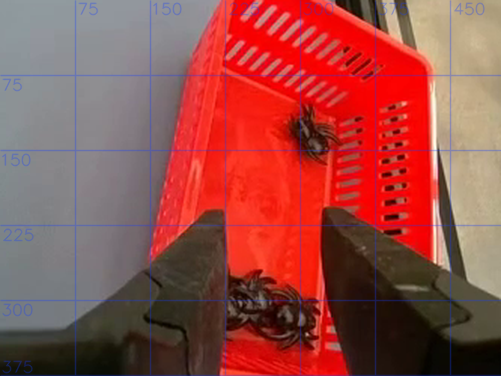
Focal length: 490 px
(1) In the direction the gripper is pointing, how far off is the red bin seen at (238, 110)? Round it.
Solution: 13 cm
